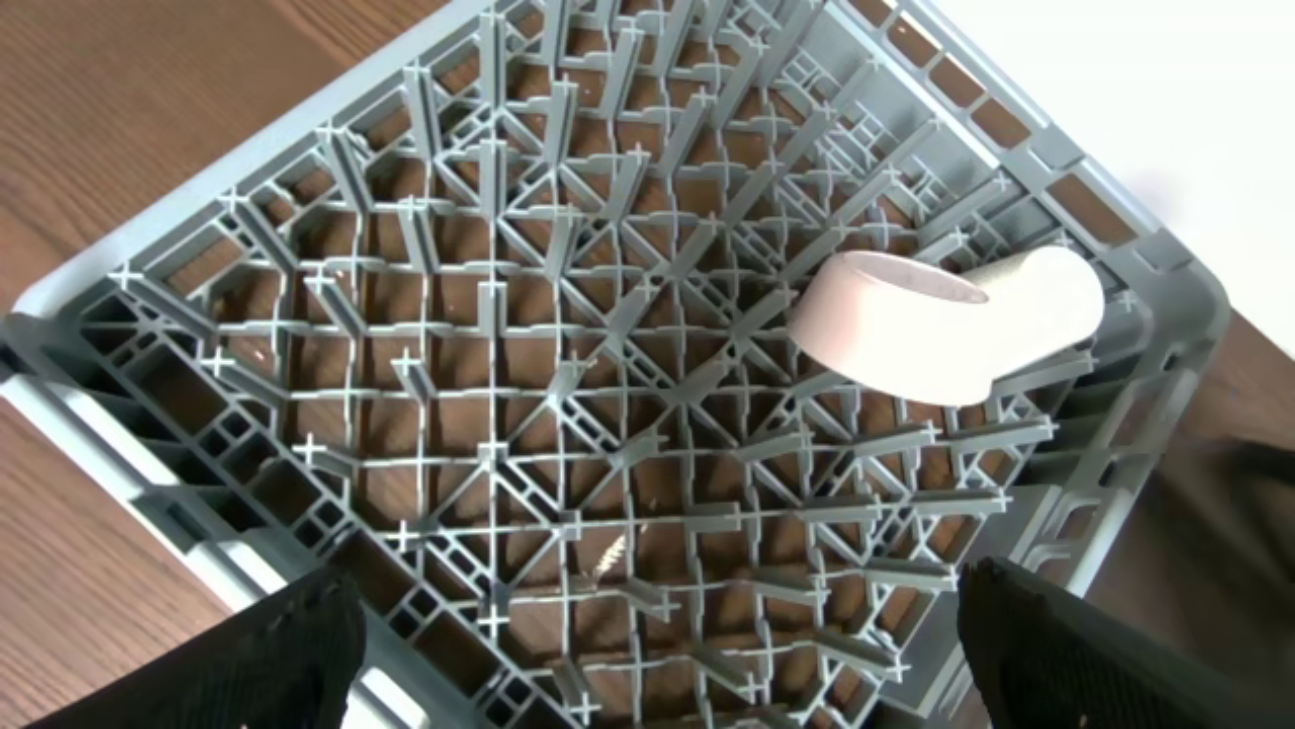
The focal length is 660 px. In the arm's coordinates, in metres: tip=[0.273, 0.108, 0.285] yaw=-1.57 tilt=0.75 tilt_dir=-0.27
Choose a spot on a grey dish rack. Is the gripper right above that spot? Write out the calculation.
Grey dish rack: at (415, 363)
Going straight down, the gripper lands at: (521, 553)
Offset right in the image: about -0.064 m
Offset up in the image: about 0.099 m
Image right, in the arm's axes = (cos(yaw), sin(yaw)) = (cos(-1.57), sin(-1.57)) = (0.001, -1.000)
Image up, in the arm's axes = (-sin(yaw), cos(yaw)) = (1.000, 0.001)
Move = offset right * image right + offset up * image up = -0.064 * (0.001, -1.000) + 0.099 * (1.000, 0.001) = (0.099, 0.064) m
New position = tip + move = (0.273, 0.108) + (0.099, 0.064) = (0.372, 0.172) m
Length of the move = sqrt(0.099^2 + 0.064^2) = 0.118 m
Lined up (within 0.02 m)? 0.118 >= 0.02, so no
